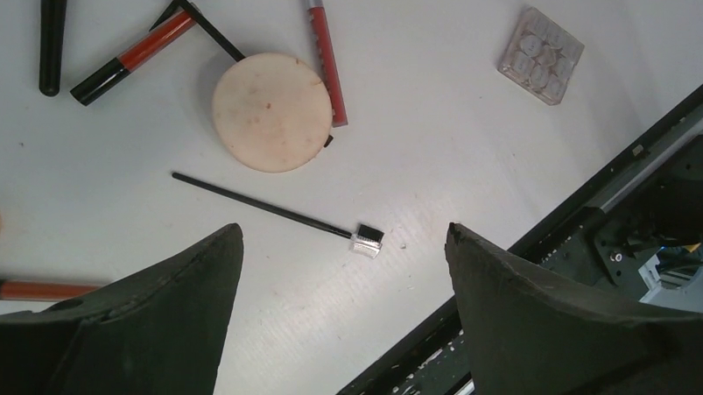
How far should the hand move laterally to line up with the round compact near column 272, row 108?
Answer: 2 inches left
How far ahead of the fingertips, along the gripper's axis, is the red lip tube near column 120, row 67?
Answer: 6 inches
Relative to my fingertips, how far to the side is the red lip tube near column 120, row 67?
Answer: 6 inches left
